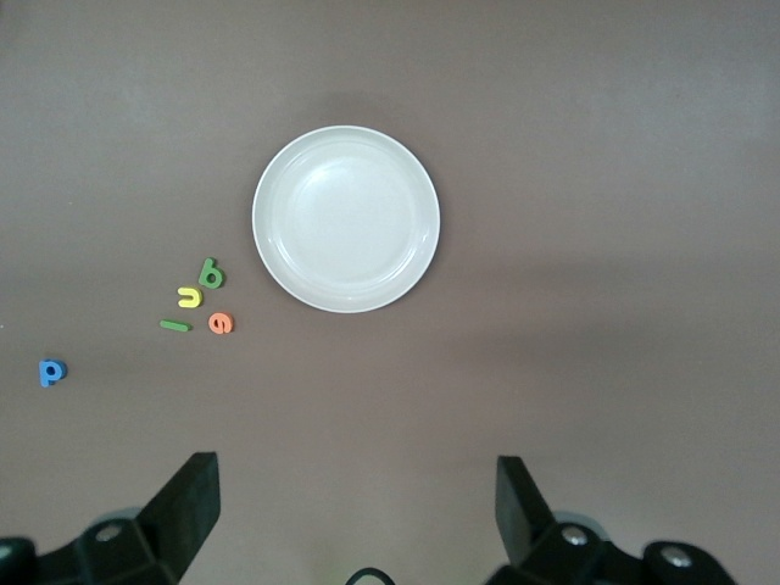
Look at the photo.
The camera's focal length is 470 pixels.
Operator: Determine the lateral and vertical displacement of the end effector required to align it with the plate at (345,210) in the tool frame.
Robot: Left 38 mm, up 110 mm
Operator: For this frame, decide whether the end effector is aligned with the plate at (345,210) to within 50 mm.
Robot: No
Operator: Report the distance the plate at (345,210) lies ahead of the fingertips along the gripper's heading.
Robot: About 369 mm
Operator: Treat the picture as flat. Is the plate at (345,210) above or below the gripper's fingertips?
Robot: Above
